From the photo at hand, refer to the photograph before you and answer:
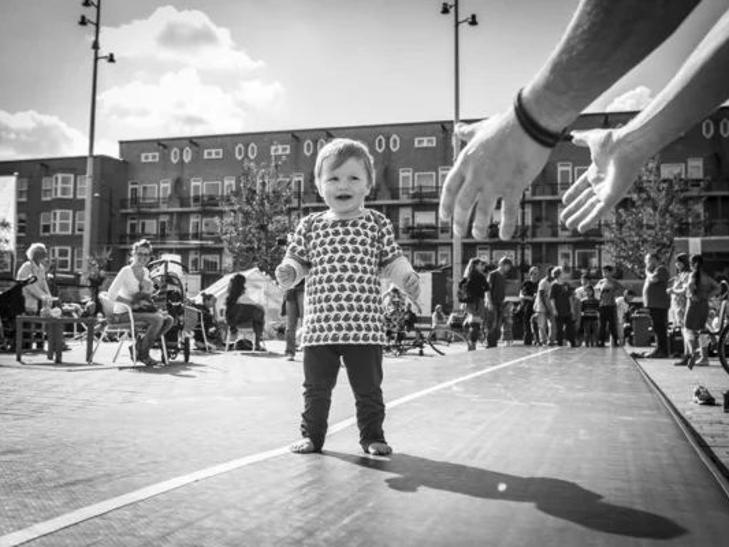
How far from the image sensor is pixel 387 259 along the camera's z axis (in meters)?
2.97

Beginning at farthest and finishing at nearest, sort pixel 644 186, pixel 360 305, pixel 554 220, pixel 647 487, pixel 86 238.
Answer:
pixel 554 220 > pixel 644 186 > pixel 86 238 > pixel 360 305 > pixel 647 487

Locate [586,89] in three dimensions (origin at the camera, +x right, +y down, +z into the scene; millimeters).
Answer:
(560, -465, 1667)

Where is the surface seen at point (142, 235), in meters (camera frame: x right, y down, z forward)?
(-17.05, -2.90, 51.30)

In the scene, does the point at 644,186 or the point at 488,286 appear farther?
the point at 644,186

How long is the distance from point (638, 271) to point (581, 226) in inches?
1421

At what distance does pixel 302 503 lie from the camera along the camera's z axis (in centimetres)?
170

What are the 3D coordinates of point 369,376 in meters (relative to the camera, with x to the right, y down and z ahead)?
(0.02, 0.42, 2.69)

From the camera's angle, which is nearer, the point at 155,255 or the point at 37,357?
the point at 37,357

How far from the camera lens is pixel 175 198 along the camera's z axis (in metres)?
50.5

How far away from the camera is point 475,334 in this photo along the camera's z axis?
11.9 metres

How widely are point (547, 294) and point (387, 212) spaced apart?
114 ft

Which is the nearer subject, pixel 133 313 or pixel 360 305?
pixel 360 305

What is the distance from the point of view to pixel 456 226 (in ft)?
7.05

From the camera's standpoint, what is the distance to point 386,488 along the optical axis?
6.20ft

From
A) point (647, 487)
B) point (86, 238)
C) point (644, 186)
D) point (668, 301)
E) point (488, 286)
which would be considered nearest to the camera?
point (647, 487)

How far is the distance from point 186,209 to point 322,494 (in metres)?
49.9

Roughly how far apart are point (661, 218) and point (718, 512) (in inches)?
1484

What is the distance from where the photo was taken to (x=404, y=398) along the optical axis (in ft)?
12.7

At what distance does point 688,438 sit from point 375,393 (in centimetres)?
135

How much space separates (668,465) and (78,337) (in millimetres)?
18210

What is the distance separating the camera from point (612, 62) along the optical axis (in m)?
1.57

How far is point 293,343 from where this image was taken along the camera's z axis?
993 centimetres
